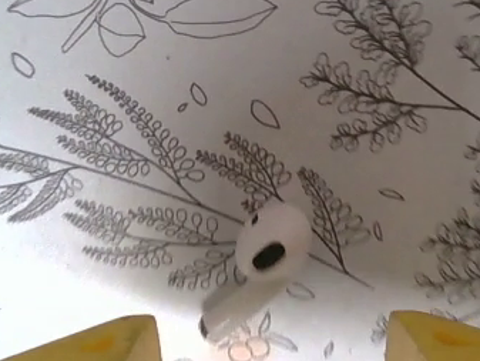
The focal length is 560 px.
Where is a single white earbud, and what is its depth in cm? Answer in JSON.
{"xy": [267, 248], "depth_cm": 11.2}
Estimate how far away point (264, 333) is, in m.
0.116
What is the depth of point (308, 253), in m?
0.112
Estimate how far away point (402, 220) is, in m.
0.110
